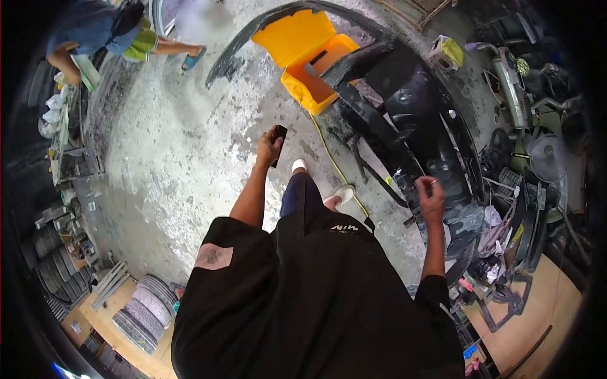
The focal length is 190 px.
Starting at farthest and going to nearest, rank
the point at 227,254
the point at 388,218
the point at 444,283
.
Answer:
1. the point at 388,218
2. the point at 444,283
3. the point at 227,254

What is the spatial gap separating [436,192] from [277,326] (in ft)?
1.470

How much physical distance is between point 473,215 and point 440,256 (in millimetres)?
412

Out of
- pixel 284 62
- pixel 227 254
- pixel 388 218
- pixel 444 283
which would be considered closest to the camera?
pixel 227 254

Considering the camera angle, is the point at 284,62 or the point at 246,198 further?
the point at 284,62

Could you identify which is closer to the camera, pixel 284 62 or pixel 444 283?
pixel 444 283

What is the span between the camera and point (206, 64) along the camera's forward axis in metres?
1.156

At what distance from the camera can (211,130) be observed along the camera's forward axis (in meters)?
1.335

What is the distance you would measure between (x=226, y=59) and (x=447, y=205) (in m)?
1.000

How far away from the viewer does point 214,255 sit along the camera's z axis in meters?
0.290

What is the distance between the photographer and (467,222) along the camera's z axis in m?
0.586

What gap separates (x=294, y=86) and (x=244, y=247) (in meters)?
0.712

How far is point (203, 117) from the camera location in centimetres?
130.6

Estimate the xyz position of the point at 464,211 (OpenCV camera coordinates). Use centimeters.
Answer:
(58.1, 5.4, 51.6)

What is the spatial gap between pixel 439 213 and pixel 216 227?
510mm

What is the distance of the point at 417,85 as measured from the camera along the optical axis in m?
0.431

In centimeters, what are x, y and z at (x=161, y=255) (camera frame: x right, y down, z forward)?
(-176.2, 73.1, 186.9)

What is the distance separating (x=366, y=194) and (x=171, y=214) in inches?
71.04

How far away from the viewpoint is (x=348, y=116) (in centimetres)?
55.7

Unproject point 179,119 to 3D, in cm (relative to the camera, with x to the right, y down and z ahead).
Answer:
(-104.7, -66.7, 131.6)

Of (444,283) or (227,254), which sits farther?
(444,283)

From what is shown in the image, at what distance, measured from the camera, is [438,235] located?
14.89 inches

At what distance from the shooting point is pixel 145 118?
4.356ft
